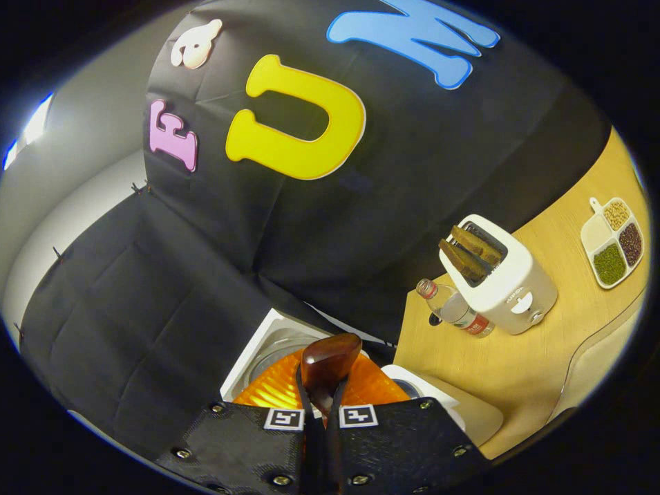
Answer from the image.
estimated depth of the point at (362,321):
766 mm
estimated depth of the point at (269,274):
749 mm
estimated depth of the point at (463,194):
409 mm
estimated depth of the point at (457,346):
401 mm
